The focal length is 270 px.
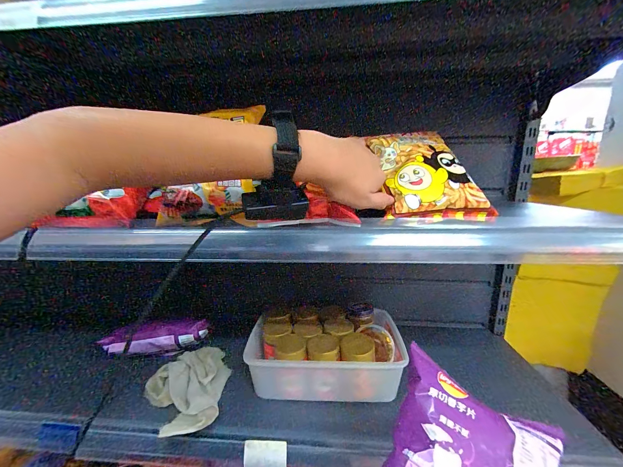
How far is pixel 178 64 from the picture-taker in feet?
1.10

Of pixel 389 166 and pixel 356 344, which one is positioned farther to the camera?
pixel 356 344

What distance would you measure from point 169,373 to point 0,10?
0.60 metres

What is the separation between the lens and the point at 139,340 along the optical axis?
1.891 ft

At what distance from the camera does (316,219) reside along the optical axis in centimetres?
35.9

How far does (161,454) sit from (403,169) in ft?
2.01

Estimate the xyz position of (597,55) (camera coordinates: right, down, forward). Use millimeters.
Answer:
(480, -298, 445)

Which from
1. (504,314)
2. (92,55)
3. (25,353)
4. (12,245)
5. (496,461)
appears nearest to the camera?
(496,461)

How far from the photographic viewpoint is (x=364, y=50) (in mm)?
364

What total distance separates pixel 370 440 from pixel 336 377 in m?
0.11

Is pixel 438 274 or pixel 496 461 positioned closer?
pixel 496 461

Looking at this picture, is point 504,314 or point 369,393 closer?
point 369,393

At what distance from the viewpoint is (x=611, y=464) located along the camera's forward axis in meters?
0.40

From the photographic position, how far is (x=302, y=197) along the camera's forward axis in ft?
0.93

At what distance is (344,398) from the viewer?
0.51 m

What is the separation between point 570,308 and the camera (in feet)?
2.56

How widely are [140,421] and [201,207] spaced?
1.411 feet

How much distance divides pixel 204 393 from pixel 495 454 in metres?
0.48

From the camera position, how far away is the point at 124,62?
33.9 centimetres

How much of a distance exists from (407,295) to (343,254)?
500 mm

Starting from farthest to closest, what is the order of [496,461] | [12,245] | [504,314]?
[504,314], [12,245], [496,461]

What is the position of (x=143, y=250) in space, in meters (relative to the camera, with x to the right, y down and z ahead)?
(-0.238, 0.023, 0.378)

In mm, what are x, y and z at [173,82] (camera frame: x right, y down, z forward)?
(-190, -207, 365)
